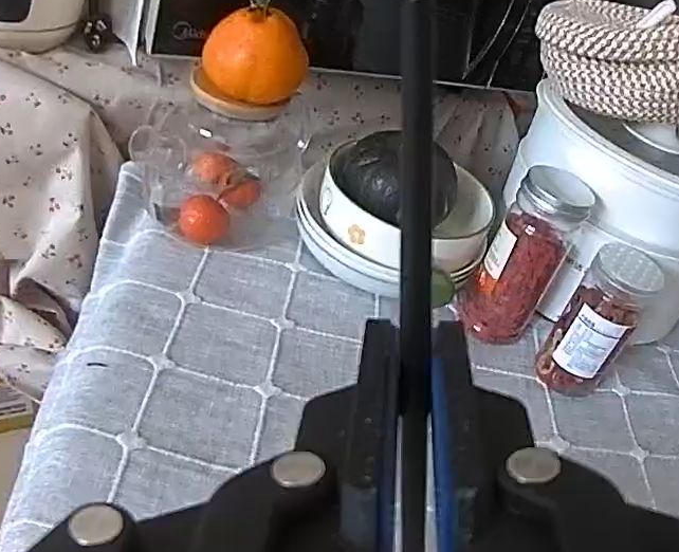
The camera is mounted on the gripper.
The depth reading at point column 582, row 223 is 0.461 m.
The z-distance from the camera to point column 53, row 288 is 0.602 m.
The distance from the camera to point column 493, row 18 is 0.622 m.
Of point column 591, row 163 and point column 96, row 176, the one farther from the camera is point column 96, row 176.
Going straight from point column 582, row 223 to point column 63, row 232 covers 0.448 m.
